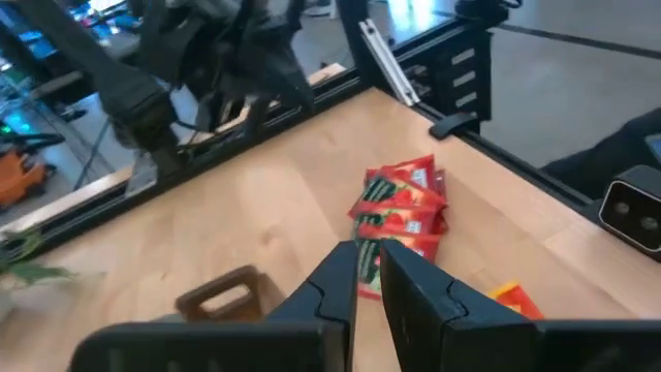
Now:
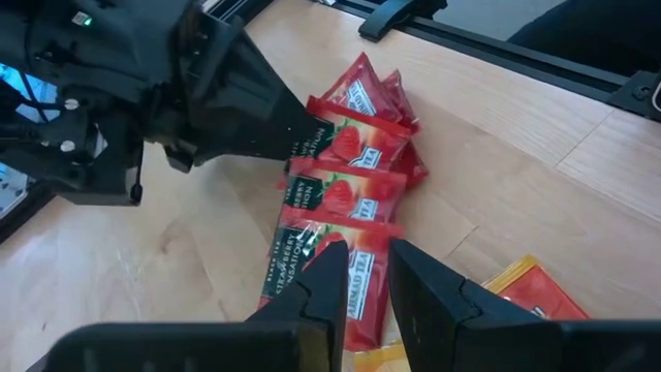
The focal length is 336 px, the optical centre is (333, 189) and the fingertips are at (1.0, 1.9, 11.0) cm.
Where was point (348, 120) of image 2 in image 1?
[407, 185]
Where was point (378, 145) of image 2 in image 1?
[424, 204]
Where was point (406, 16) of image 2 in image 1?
[462, 128]
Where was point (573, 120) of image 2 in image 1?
[557, 218]
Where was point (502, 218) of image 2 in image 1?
[504, 264]
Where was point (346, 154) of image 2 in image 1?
[402, 204]
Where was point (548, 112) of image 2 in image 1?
[544, 210]
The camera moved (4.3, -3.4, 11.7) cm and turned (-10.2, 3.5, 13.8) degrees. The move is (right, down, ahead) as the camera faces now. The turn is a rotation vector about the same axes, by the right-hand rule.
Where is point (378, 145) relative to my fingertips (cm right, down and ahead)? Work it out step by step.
Match in image 1: (424, 204)
Lens distortion: small
With the camera's turn undone = (424, 204) rotated by (10.2, -3.5, -13.8) degrees = (397, 125)
Parallax in y = 125 - 145 = -20 px
Pixels from centre = 125 - 189 = -64 px
Depth = (focal length * move down - pixels from centre * move ahead) / parallax = (336 * (-3.4) - (-64) * 11.7) / (-20) = (-1142.4 - (-748.8)) / (-20) = -393.6 / (-20) = 19.7 cm
Right of the camera = (x - centre x) * depth / focal length = (378 - 333) * 19.7 / 336 = 2.6 cm
Down from the camera = (y - centre y) * depth / focal length = (145 - 189) * 19.7 / 336 = -2.6 cm
From the fingertips = (right, down, depth) - fingertips = (2.6, -2.6, 19.7) - (1.0, 1.9, 11.0) = (1.6, -4.5, 8.7) cm
Would closing now pinch that exact spot? no
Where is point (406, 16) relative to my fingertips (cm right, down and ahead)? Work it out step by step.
Match in image 1: (462, 128)
Lens distortion: small, but the parallax is too slight for a reliable depth
Estimated depth: about 27.9 cm
Right of the camera: about 6.1 cm
Down from the camera: about -14.6 cm
From the fingertips = (right, down, depth) - fingertips = (6.1, -14.6, 27.9) - (1.0, 1.9, 11.0) = (5.1, -16.5, 16.9) cm
Would closing now pinch that exact spot? no
